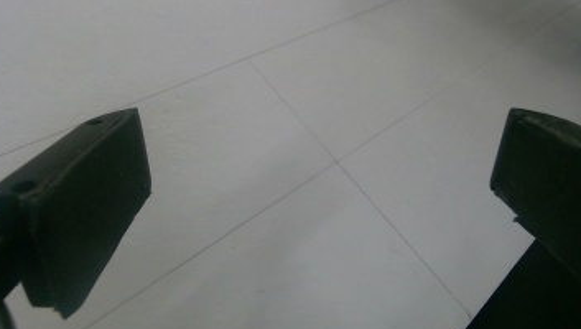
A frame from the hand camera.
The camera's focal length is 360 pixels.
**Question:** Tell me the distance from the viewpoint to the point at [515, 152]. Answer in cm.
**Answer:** 7.9 cm.

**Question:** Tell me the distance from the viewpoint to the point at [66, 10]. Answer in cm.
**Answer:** 22.1 cm.

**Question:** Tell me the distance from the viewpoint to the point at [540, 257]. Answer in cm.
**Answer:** 20.7 cm.

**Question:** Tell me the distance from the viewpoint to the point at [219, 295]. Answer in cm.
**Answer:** 16.1 cm.

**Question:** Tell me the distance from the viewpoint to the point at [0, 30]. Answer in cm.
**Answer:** 20.4 cm.

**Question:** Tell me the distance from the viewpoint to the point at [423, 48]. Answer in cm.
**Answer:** 27.8 cm.

